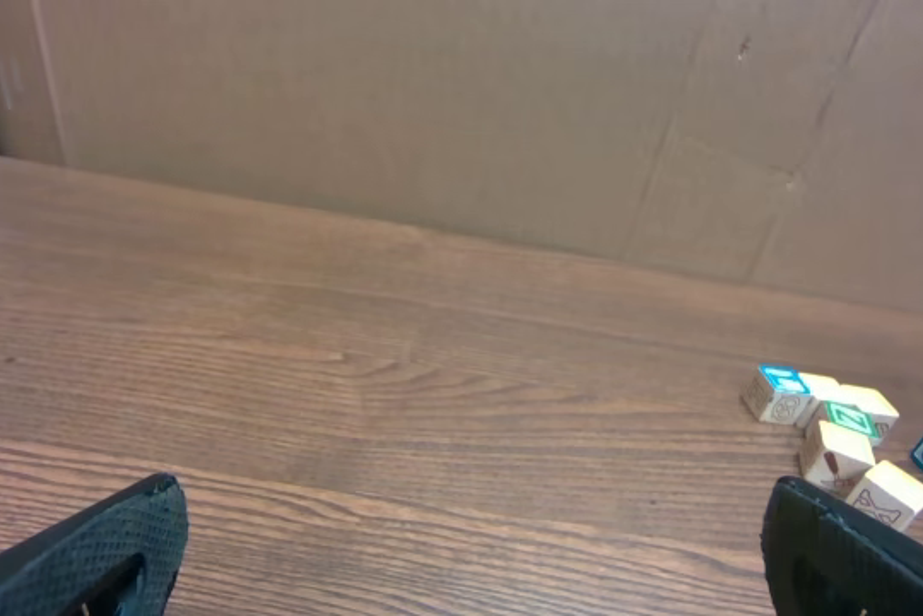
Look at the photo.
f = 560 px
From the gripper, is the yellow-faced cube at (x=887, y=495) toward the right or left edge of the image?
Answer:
Right.
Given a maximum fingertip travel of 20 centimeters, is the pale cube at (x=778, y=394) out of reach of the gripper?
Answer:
Yes.
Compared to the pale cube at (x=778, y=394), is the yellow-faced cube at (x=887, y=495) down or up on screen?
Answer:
Down.
